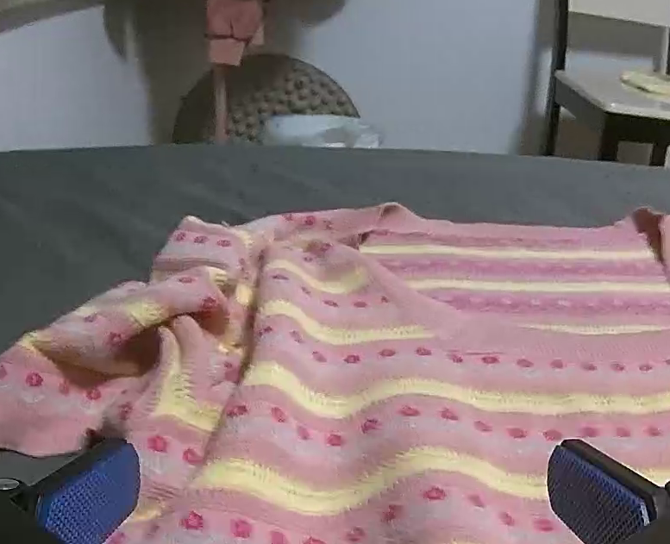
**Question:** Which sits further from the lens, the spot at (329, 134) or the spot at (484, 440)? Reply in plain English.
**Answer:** Checking the spot at (484, 440) against the spot at (329, 134), the farther from the camera turns out to be the spot at (329, 134).

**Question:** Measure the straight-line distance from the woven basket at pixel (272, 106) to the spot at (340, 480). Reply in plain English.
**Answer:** From the woven basket at pixel (272, 106) to the spot at (340, 480) it is 1474 millimeters.

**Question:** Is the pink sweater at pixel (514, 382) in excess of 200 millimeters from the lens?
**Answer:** Yep

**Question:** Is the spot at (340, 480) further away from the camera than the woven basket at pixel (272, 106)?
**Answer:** Nope

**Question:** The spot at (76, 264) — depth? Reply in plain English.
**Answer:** The spot at (76, 264) has a depth from the camera of 393 millimeters.

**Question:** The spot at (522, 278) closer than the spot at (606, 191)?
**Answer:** Yep

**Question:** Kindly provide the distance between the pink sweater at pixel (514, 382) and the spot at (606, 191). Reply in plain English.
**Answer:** The segment joining the pink sweater at pixel (514, 382) and the spot at (606, 191) has a length of 328 millimeters.

